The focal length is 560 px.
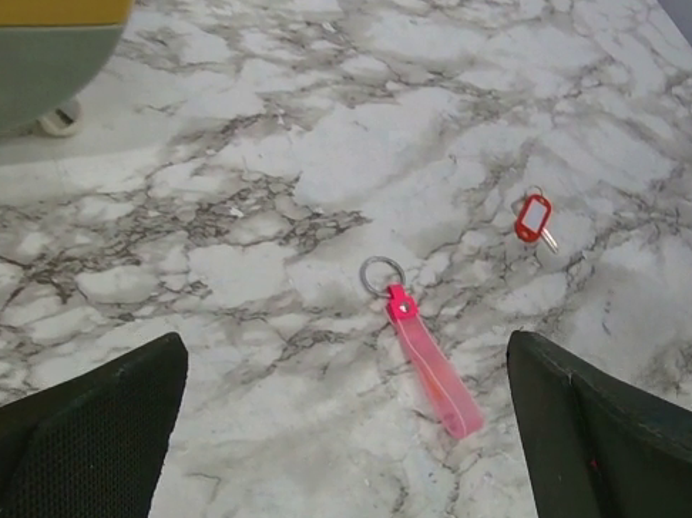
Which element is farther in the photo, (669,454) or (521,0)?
(521,0)

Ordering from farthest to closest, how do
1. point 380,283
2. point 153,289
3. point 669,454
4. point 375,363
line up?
point 380,283 > point 375,363 > point 153,289 > point 669,454

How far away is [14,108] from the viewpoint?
292mm

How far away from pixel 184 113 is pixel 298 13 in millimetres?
152

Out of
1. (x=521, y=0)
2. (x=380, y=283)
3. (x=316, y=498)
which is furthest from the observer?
(x=521, y=0)

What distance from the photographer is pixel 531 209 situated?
1.455 feet

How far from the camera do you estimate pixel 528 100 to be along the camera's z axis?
51.8 cm

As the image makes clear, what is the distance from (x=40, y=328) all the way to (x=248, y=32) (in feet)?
0.878

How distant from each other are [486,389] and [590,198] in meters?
0.224

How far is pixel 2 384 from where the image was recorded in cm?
26.9

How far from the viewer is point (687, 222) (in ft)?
1.689

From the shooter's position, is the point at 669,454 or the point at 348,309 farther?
the point at 348,309

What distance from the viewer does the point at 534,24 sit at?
58.5cm

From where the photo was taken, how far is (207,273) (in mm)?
330

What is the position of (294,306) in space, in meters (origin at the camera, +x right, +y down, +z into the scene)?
(-0.031, 0.029, 0.339)

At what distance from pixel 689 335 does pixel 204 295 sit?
38.8 cm

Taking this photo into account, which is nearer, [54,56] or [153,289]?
[54,56]

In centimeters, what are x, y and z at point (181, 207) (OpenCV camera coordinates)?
(-10.0, -3.1, 34.5)

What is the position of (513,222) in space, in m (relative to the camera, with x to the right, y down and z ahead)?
(0.132, -0.029, 0.435)

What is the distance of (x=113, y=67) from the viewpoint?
376 mm

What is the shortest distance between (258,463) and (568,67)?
0.496 m

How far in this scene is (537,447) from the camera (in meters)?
0.122

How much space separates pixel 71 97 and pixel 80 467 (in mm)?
259
